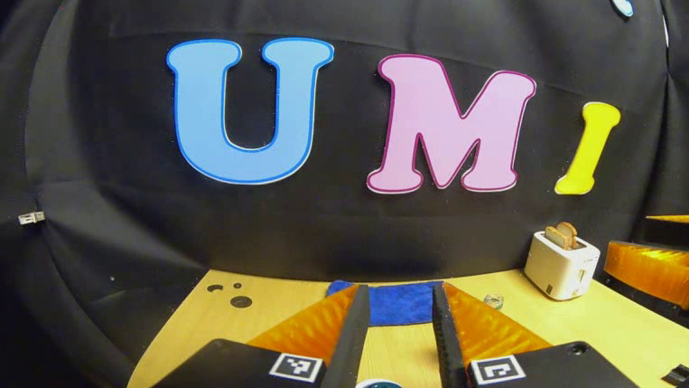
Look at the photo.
- Answer this for the image: the point at (411, 69) closer to the camera than the point at (279, 199)?
- Yes.
- Estimate the true distance between the point at (626, 215) and the point at (386, 33).
- 941 mm.
- What distance is the point at (569, 146) from the camera at?
- 543 mm.
- How far is the point at (569, 146) to the point at (274, 47)?
- 704 mm.
- If you stretched a string from the point at (279, 199) straight to the point at (330, 288), how long would it be?
- 297 mm.
- How far away from the viewer does the point at (626, 215) sit?
- 605 mm.
